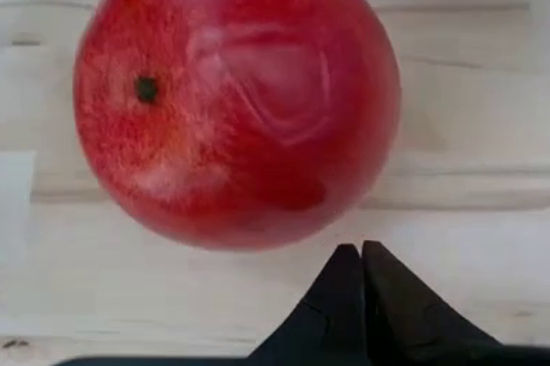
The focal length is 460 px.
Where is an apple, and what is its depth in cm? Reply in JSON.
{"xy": [238, 92], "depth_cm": 9.1}
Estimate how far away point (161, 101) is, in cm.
9.5
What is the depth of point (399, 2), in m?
0.16
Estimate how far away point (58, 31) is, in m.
0.19
